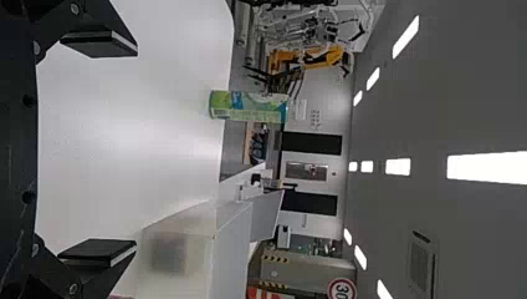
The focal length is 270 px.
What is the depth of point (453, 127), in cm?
323.0
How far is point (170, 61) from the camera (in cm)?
36.5
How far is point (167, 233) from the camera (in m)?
0.319
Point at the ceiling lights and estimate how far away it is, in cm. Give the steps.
Position in the image: (486, 167)
Endpoints: (486, 153), (486, 181)
Size in the image = 181 − 153 = 28 px
Physical size ≈ 25.7 cm
Distance = focal length × physical size ÷ size in the image = 270 × 25.7 ÷ 28 = 247.8 cm
